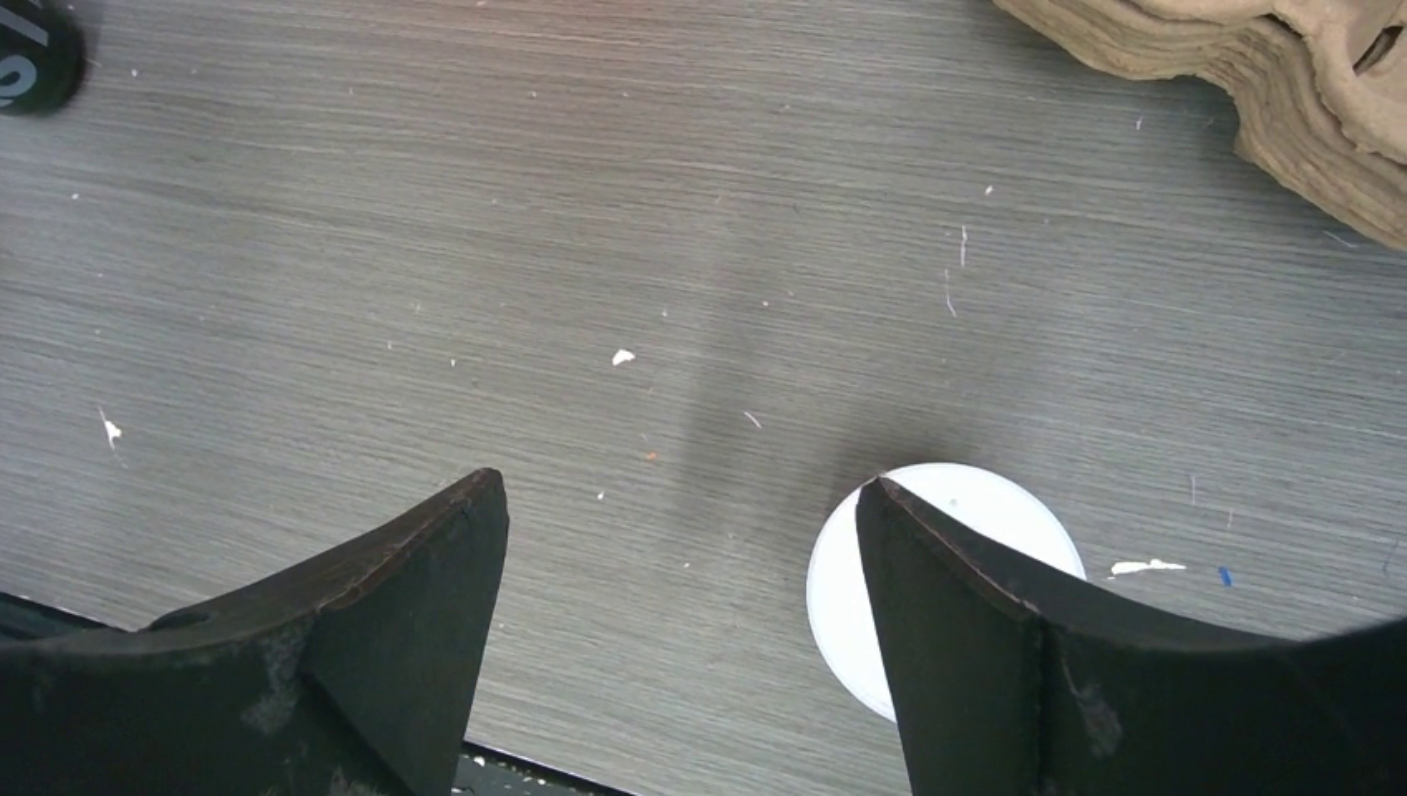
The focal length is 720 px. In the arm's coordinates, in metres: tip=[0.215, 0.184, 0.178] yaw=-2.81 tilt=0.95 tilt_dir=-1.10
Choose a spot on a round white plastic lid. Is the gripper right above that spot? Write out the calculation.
Round white plastic lid: pixel (979, 498)
Where the gripper would land: (762, 472)
Gap right in the picture ≈ 0.081 m
Gap up in the picture ≈ -0.009 m
Picture right, in the arm's axes = (cos(yaw), sin(yaw)) = (cos(-2.81), sin(-2.81)) = (-0.946, -0.326)
Picture up, in the arm's axes = (-sin(yaw), cos(yaw)) = (0.326, -0.946)
Move = gap right * picture right + gap up * picture up = 0.081 * (-0.946, -0.326) + (-0.009) * (0.326, -0.946) = (-0.080, -0.018) m
Goal = tip + move = (0.215, 0.184) + (-0.080, -0.018) = (0.135, 0.166) m
Length of the move = sqrt((-0.080)^2 + (-0.018)^2) = 0.082 m
Lined up (within 0.02 m)? 0.082 >= 0.02, so no
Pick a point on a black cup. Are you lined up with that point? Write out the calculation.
Black cup: pixel (42, 37)
Where the gripper would land: (762, 472)
Gap right in the picture ≈ -0.361 m
Gap up in the picture ≈ 0.221 m
Picture right, in the arm's axes = (cos(yaw), sin(yaw)) = (cos(-2.81), sin(-2.81)) = (-0.946, -0.326)
Picture up, in the arm's axes = (-sin(yaw), cos(yaw)) = (0.326, -0.946)
Move = gap right * picture right + gap up * picture up = -0.361 * (-0.946, -0.326) + 0.221 * (0.326, -0.946) = (0.414, -0.091) m
Goal = tip + move = (0.215, 0.184) + (0.414, -0.091) = (0.629, 0.093) m
Length of the move = sqrt(0.414^2 + (-0.091)^2) = 0.424 m
Lined up (within 0.02 m)? 0.424 >= 0.02, so no
